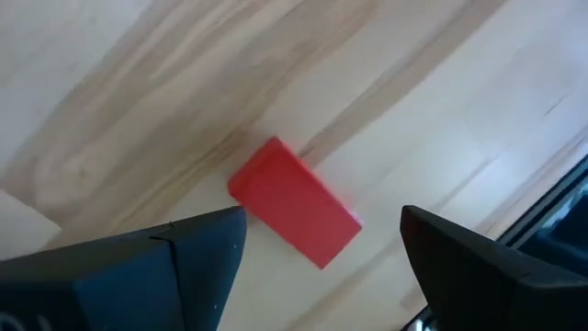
Looking at this photo, what's the depth of the small red rectangular block seen at <294, 204>?
1. 11.0 inches
2. 22.5 inches
3. 5.3 inches
=> 3
How far is the point at <73, 131> from where the picture was taken?
1. 4.5 inches
2. 2.5 inches
3. 1.4 inches
4. 0.8 inches
=> 1
Would the point at <170, 268> be farther from the viewpoint than the point at <353, 315>?
1. No
2. Yes
=> 1
From where this photo was taken, how far away is the point at <355, 96>?
1. 5.6 inches
2. 2.6 inches
=> 1
What's the length of the vector from the small red rectangular block seen at <294, 204> to the point at <338, 281>?
1. 1.6 inches
2. 2.8 inches
3. 4.9 inches
=> 2
Estimate the camera's range to the point at <317, 20>.
1. 3.5 inches
2. 5.0 inches
3. 2.4 inches
4. 7.2 inches
=> 2
Looking at this photo, is the point at <338, 281> or the point at <350, 83> farther from where the picture was taken?
1. the point at <350, 83>
2. the point at <338, 281>
=> 2
